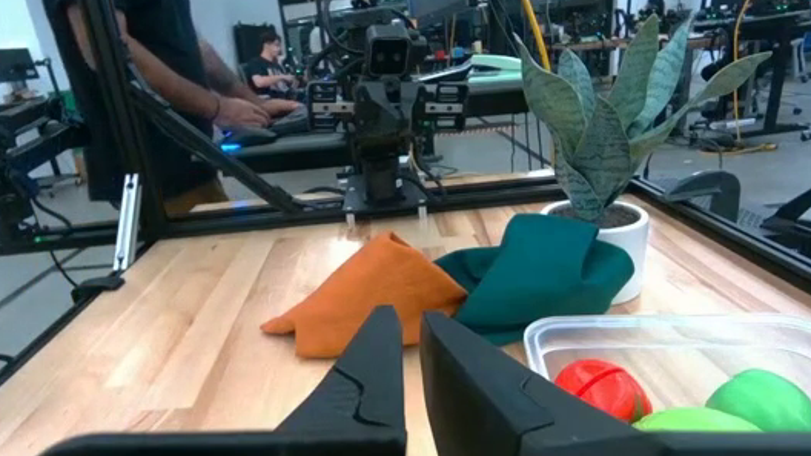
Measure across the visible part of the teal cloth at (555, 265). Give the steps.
Physical size ≈ 12.2 cm
Edges: (469, 293), (615, 246)
Size in the image = √((615 − 469)² + (293 − 246)²) = 153 px
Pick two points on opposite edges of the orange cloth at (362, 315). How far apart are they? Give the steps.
Physical size ≈ 13.2 cm
Edges: (309, 357), (430, 263)
Size in the image = √((430 − 309)² + (357 − 263)²) = 153 px
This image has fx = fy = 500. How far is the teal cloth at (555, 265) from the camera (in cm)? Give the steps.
Distance from the camera = focal length × physical size ÷ size in the image = 500 × 12.2 ÷ 153 = 39.9 cm
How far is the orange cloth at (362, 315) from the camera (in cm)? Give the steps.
Distance from the camera = focal length × physical size ÷ size in the image = 500 × 13.2 ÷ 153 = 43.1 cm
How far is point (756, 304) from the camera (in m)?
0.439
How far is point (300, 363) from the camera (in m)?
0.433
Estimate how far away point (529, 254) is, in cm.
42.2
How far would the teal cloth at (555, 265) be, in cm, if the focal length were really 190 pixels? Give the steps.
Distance from the camera = focal length × physical size ÷ size in the image = 190 × 12.2 ÷ 153 = 15.2 cm
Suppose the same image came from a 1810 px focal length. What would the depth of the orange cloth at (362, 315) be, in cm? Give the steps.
Distance from the camera = focal length × physical size ÷ size in the image = 1810 × 13.2 ÷ 153 = 156.2 cm
